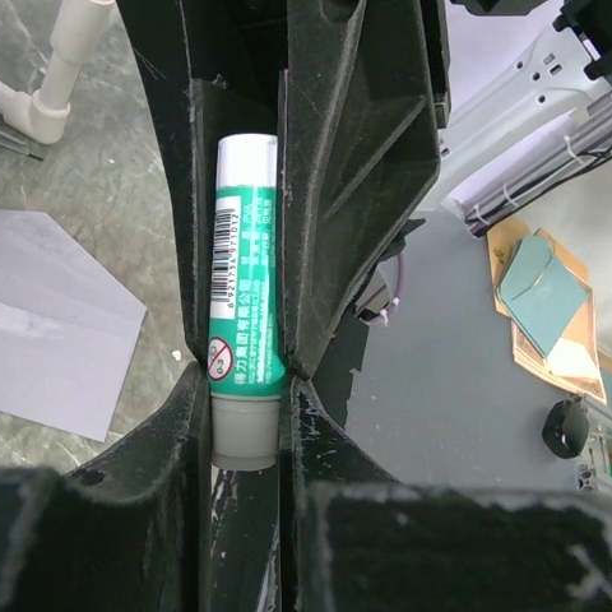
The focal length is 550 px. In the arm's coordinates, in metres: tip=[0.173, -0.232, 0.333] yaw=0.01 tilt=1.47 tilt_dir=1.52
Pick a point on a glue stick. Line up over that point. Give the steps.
Glue stick: pixel (245, 369)
Spot straight below the gripper: (254, 373)
Gap right in the image: about -0.013 m
Gap up in the image: about -0.011 m
Image right, in the arm's axes = (cos(yaw), sin(yaw)) = (cos(0.01), sin(0.01)) = (1.000, 0.010)
Image up, in the arm's axes = (-sin(yaw), cos(yaw)) = (-0.010, 1.000)
Move = gap right * image right + gap up * image up = -0.013 * (1.000, 0.010) + (-0.011) * (-0.010, 1.000) = (-0.013, -0.011) m
New position = tip + move = (0.173, -0.232) + (-0.013, -0.011) = (0.160, -0.243) m
Length of the move = sqrt((-0.013)^2 + (-0.011)^2) = 0.017 m
Lined up before moving (within 0.02 m)? 0.017 < 0.02, so yes
